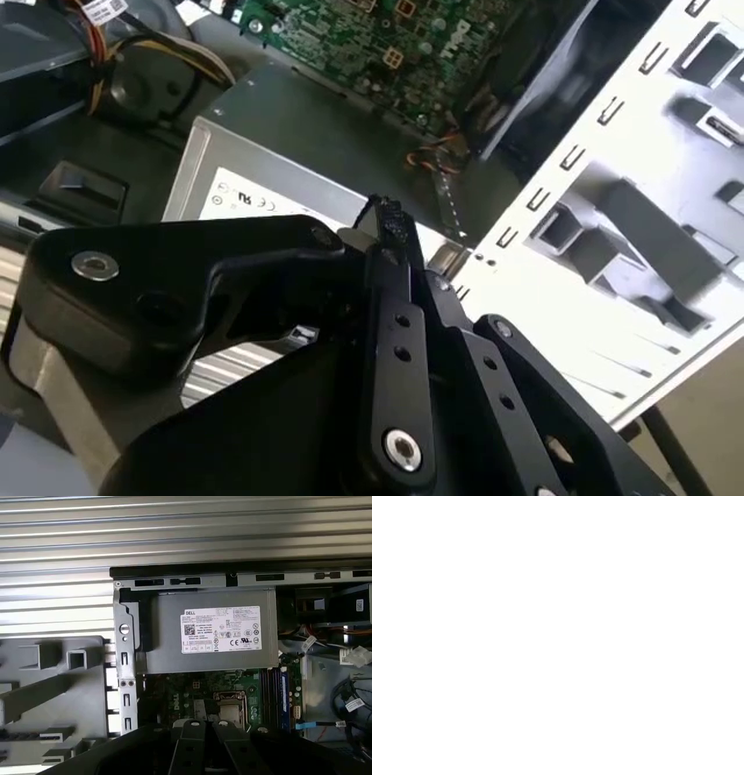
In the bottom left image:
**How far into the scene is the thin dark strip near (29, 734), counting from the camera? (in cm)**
That's 37.0 centimeters.

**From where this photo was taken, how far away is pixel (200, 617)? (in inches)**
8.8 inches or so.

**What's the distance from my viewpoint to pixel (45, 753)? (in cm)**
It's 37.5 centimeters away.

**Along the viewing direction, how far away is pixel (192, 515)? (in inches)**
Approximately 14.5 inches.

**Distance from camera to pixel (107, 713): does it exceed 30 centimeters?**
Yes

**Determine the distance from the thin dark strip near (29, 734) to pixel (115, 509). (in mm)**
Straight line: 392 millimeters.

